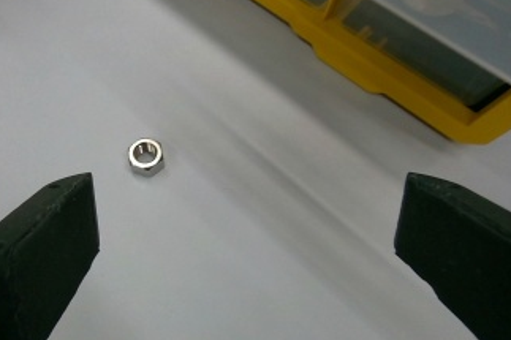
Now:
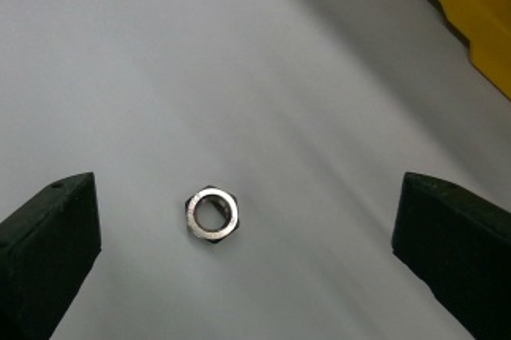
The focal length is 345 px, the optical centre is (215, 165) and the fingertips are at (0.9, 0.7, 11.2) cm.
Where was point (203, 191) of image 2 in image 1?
[138, 141]
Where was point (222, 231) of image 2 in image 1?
[152, 162]
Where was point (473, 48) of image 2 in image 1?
[315, 48]
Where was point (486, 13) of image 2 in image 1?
[311, 24]
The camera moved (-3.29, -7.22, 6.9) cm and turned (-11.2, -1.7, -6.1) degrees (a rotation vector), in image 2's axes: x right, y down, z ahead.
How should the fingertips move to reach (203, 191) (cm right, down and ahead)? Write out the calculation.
In image 1: (138, 141)
Lens distortion: small
Corrected for the turn = (138, 141) rotated by (11.2, 1.7, 6.1) degrees = (153, 64)
Parallax in y = 64 − 191 = -127 px
Pixels from centre = 64 − 165 = -101 px
Depth = (focal length × move down − pixels from centre × move ahead) / parallax = (345 × (-7.22) − (-101) × 6.9) / (-127) = (-2490.9 − (-696.9)) / (-127) = -1794 / (-127) = 14.1 cm
Right of the camera = (x − centre x) × depth / focal length = (203 − 215) × 14.1 / 345 = -0.5 cm
Down from the camera = (y − centre y) × depth / focal length = (191 − 165) × 14.1 / 345 = 1.1 cm
From the fingertips = (right, down, depth) − fingertips = (-0.5, 1.1, 14.1) − (0.9, 0.7, 11.2) = (-1.4, 0.4, 2.9) cm
Would closing now pinch that exact spot? no
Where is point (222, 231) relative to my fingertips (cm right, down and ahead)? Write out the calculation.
In image 1: (152, 162)
Lens distortion: small
Corrected for the turn = (152, 162) rotated by (11.2, 1.7, 6.1) degrees = (166, 88)
Parallax in y = 88 − 231 = -143 px
Pixels from centre = 88 − 165 = -77 px
Depth = (focal length × move down − pixels from centre × move ahead) / parallax = (345 × (-7.22) − (-77) × 6.9) / (-143) = (-2490.9 − (-531.3)) / (-143) = -1959.6 / (-143) = 13.7 cm
Right of the camera = (x − centre x) × depth / focal length = (222 − 215) × 13.7 / 345 = 0.3 cm
Down from the camera = (y − centre y) × depth / focal length = (231 − 165) × 13.7 / 345 = 2.6 cm
From the fingertips = (right, down, depth) − fingertips = (0.3, 2.6, 13.7) − (0.9, 0.7, 11.2) = (-0.6, 1.9, 2.5) cm
Would closing now pinch that exact spot? no
